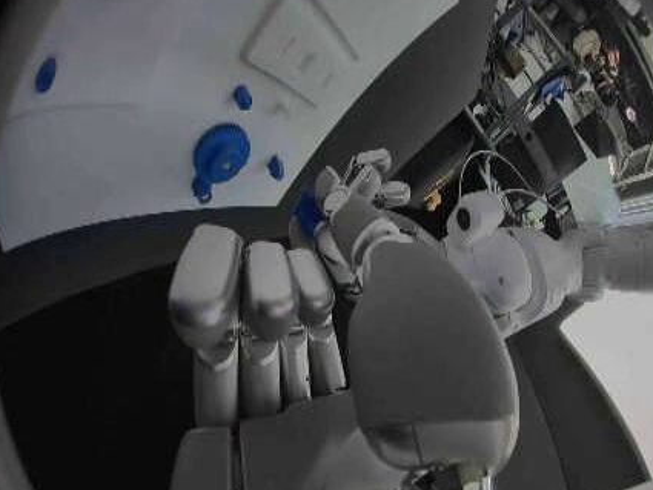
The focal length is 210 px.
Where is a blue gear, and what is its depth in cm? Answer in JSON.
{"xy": [215, 152], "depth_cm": 16.1}
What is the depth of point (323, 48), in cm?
15.0
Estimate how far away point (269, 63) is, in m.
0.133
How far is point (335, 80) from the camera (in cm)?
19.6
